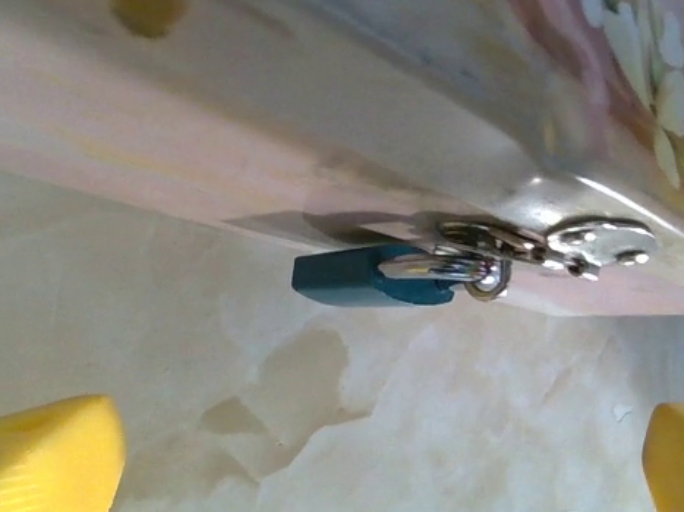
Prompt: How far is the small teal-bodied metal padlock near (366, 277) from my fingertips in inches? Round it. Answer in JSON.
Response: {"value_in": 1}

